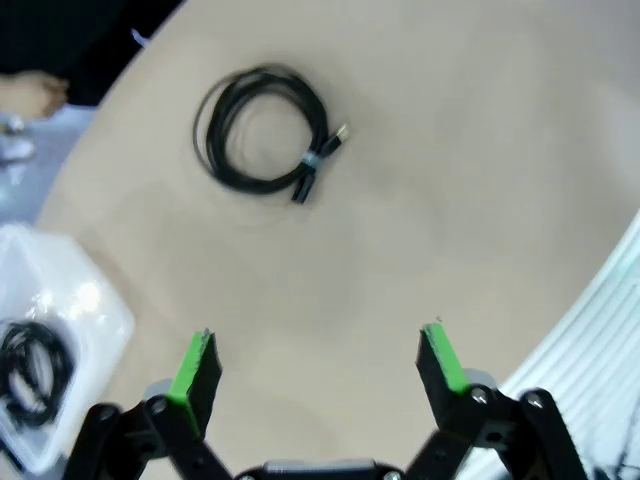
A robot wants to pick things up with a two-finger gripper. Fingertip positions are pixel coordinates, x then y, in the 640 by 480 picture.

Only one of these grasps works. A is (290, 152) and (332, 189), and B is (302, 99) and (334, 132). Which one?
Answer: A

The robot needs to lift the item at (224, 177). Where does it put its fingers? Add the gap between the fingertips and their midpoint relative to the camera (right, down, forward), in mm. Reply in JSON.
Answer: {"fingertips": [[295, 124], [340, 106]], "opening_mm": 50, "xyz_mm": [-1, -133, 355]}

